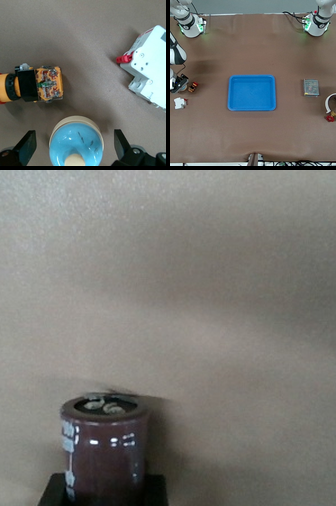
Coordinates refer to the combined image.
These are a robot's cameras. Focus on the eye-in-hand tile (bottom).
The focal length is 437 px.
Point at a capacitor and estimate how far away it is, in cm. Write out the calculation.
Location: (106, 481)
Edge pixels: (68, 494), (143, 494)
Size in the image = 143 - 68 = 75 px
Physical size ≈ 2.5 cm
Distance = focal length × physical size / size in the image = 437 × 2.5 / 75 = 14.6 cm
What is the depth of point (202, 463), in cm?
15.9
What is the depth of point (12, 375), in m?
0.164
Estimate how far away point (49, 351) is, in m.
0.158
